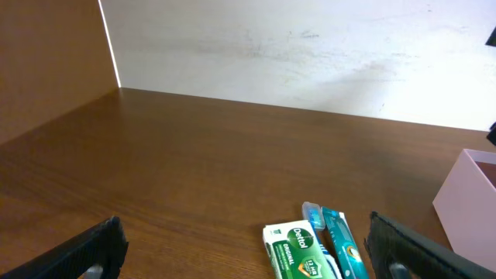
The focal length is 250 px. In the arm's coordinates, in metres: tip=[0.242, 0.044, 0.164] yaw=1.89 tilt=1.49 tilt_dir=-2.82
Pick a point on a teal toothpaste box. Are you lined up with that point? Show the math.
Teal toothpaste box: pixel (333, 218)
Going straight down, the gripper lands: below the image
Error right in the image: about 0.107 m
Error up in the image: about 0.150 m
Image right, in the arm's axes = (cos(yaw), sin(yaw)) = (cos(1.89), sin(1.89)) = (-0.314, 0.949)
Image up, in the arm's axes = (-sin(yaw), cos(yaw)) = (-0.949, -0.314)
Move = error right * image right + error up * image up = 0.107 * (-0.314, 0.949) + 0.150 * (-0.949, -0.314) = (-0.176, 0.054) m
Target = tip + move = (0.242, 0.044) + (-0.176, 0.054) = (0.066, 0.098) m
Distance to move = sqrt((-0.176)^2 + 0.054^2) = 0.184 m
Lined up (within 0.02 m)? 0.184 >= 0.02, so no
